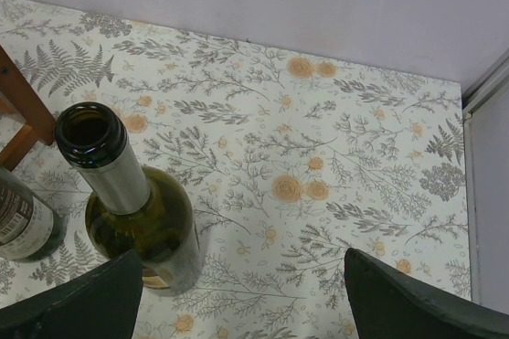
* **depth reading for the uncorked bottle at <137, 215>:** 21.2 centimeters.
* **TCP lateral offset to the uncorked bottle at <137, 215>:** Left 6.2 centimeters.
